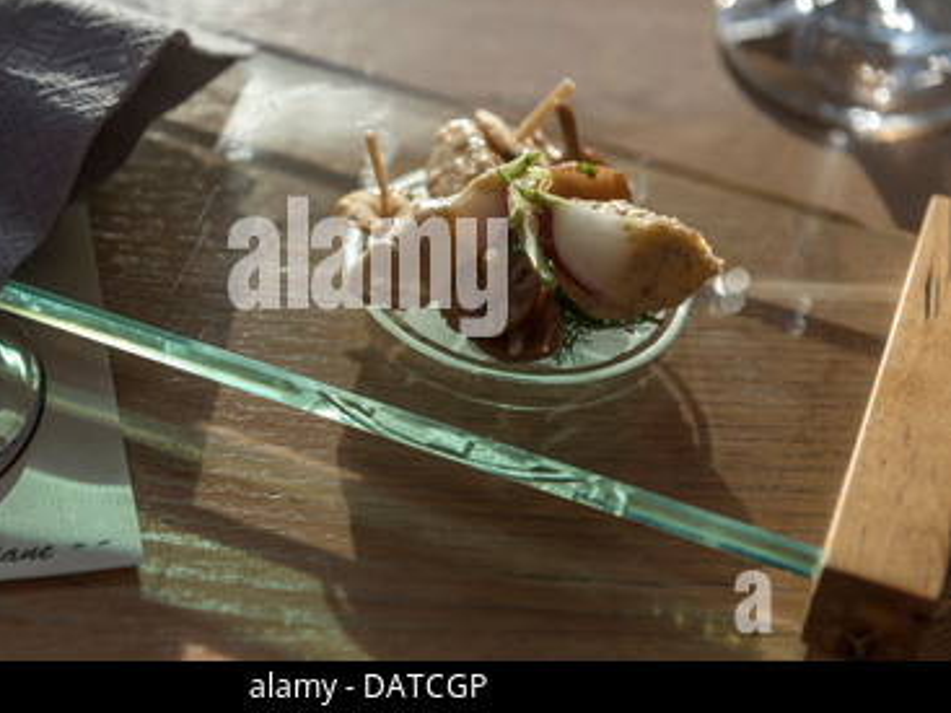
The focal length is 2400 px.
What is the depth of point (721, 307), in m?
0.572
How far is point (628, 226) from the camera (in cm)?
51.0
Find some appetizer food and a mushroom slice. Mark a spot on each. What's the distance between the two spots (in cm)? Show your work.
Appetizer food: pixel (542, 232), depth ≈ 52.0 cm
Mushroom slice: pixel (625, 257), depth ≈ 51.0 cm
Gap in the image plane ≈ 1.8 cm
Depth gap = 52.0 - 51.0 = 1.0 cm
Total distance = √(gap in the image plane² + depth gap²) = √(1.8² + 1.0²) = 2.1 cm
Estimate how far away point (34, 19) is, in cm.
59.4
